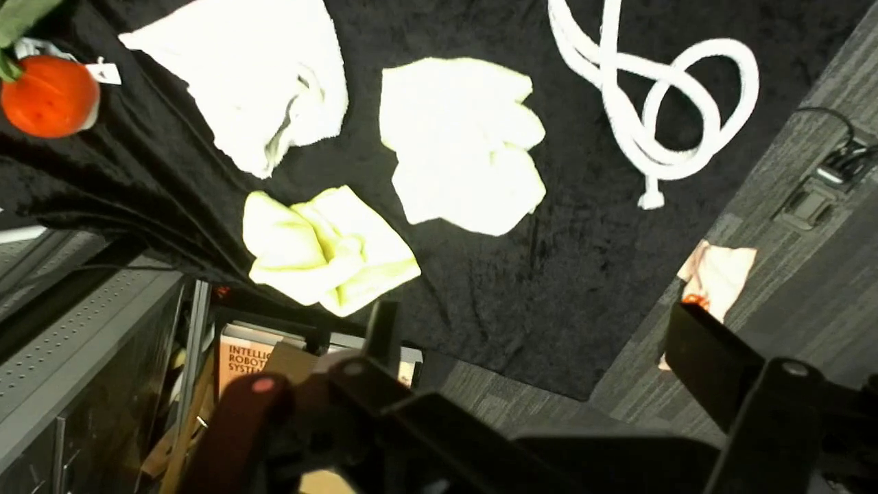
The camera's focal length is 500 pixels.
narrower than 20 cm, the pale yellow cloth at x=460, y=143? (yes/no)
yes

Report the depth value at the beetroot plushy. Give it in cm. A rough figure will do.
It's 47 cm away.

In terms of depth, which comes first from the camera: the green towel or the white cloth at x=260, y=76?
Looks like the white cloth.

